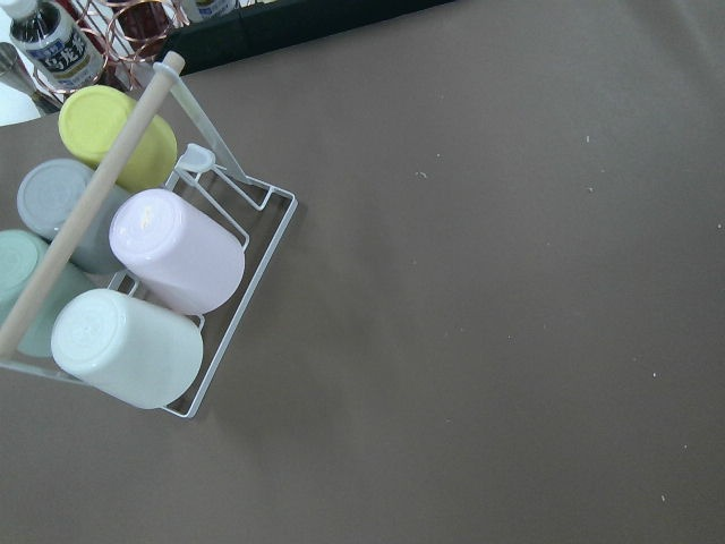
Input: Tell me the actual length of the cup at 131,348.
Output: 0.100 metres
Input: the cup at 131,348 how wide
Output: 0.065 metres
